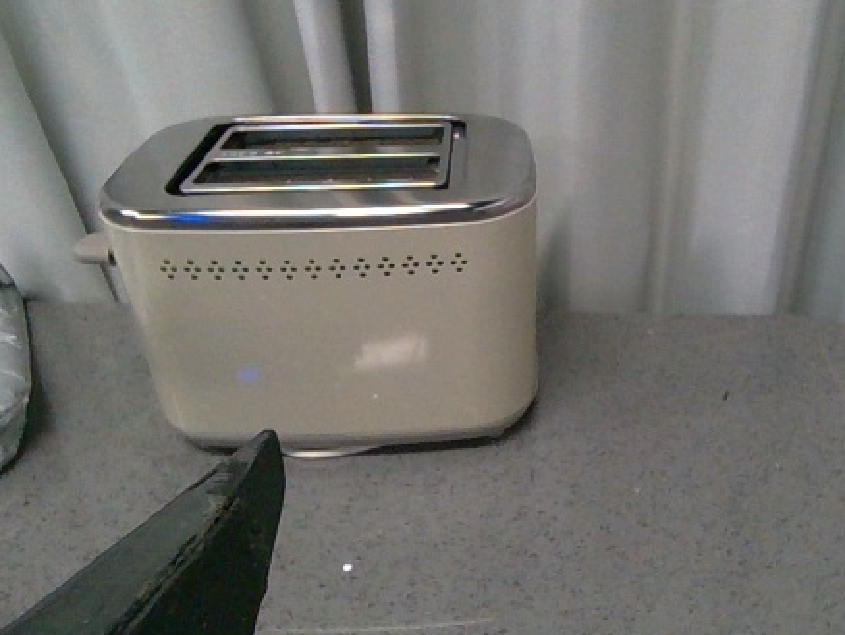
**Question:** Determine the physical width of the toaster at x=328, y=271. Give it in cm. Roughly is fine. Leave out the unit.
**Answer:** 24

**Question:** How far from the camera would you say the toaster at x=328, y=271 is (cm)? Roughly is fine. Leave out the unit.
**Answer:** 42

